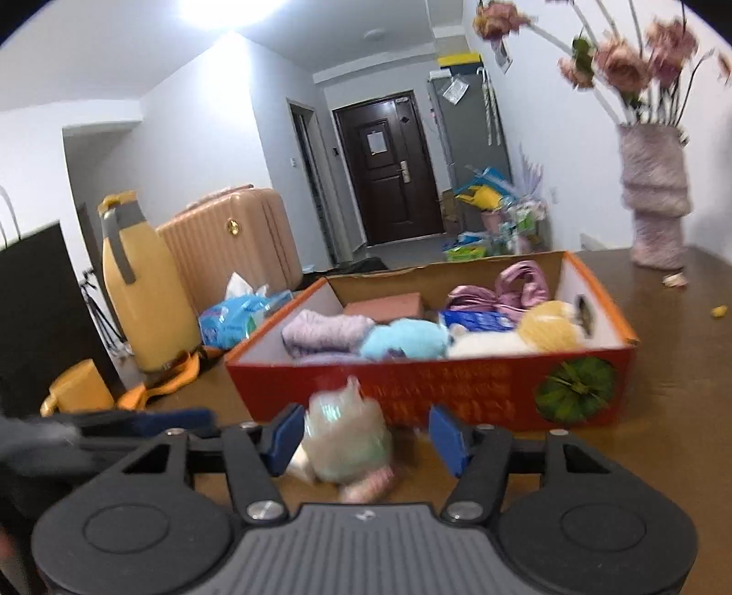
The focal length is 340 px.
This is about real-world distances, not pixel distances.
Prompt: Please compute the straight-line distance between pixel (128, 247) and pixel (620, 243).
Response: ~52.9 inches

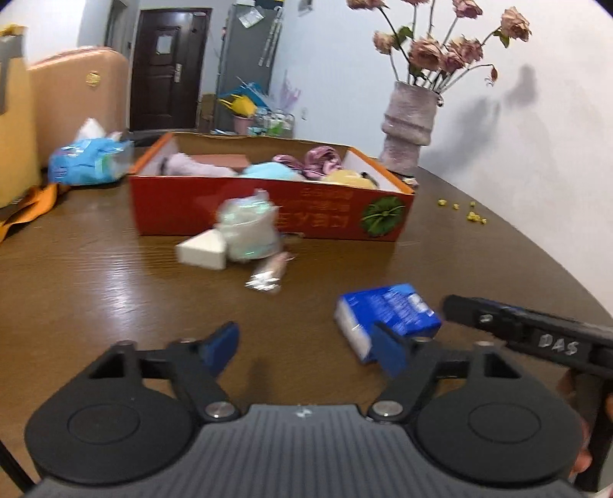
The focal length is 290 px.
Prompt: Please compute the straight-line distance between pixel (231, 27) and pixel (307, 267).
Response: ~122.0 inches

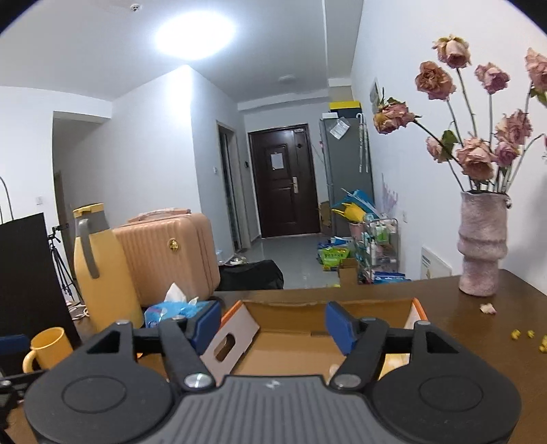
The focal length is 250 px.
Prompt: Please compute the straight-line distance between pixel (158, 156) and pixel (218, 53).
Response: ~58.5 inches

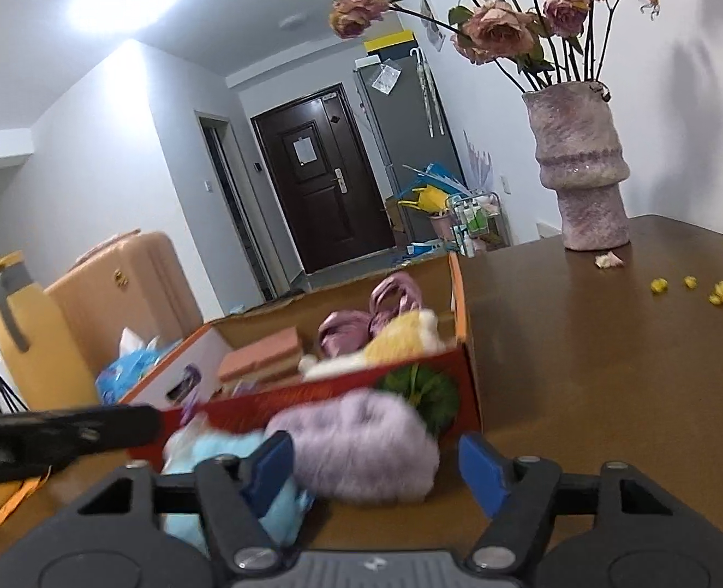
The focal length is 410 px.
Prompt: Please compute the straight-line distance between pixel (684, 236) and pixel (97, 79).
Response: ~144.8 inches

